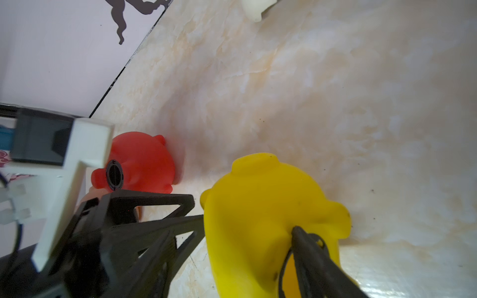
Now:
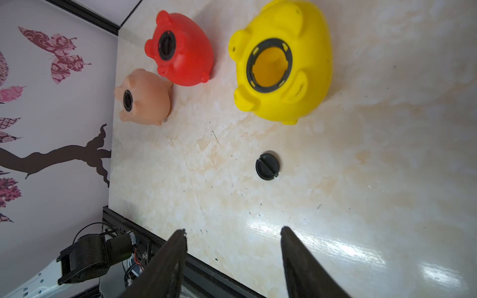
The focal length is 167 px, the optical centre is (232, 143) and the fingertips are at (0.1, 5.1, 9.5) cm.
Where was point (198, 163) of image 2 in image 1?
[177, 293]
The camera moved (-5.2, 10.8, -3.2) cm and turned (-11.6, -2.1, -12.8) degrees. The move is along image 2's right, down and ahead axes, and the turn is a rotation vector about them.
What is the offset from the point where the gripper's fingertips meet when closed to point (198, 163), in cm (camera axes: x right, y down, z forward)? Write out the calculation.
Same point in image 1: (177, 293)
Lens distortion: small, but non-square pixels can throw off triangulation
Depth by eye ≈ 35.3 cm
Right of the camera ≈ -7.1 cm
Down from the camera ≈ 4.0 cm
From the fingertips = (right, down, depth) − fingertips = (-7.1, 4.0, 35.3) − (0.1, 5.1, 9.5) = (-7.2, -1.1, 25.8) cm
Is that point where the fingertips would close? no
